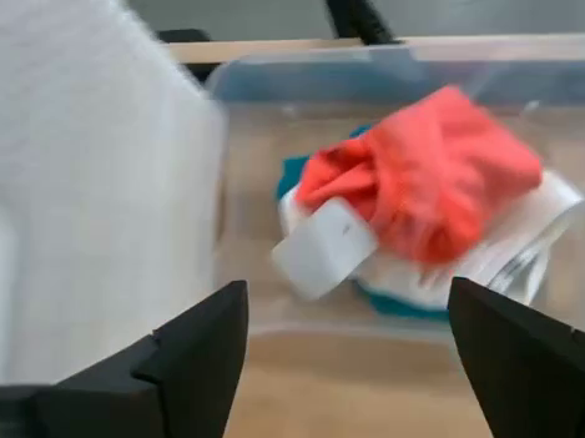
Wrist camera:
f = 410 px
Where's the red-pink cloth @ 420,169 relative to you, gripper frame, all three ways? Measure in cm.
3.6 centimetres right, 1.4 centimetres up and 8.4 centimetres forward
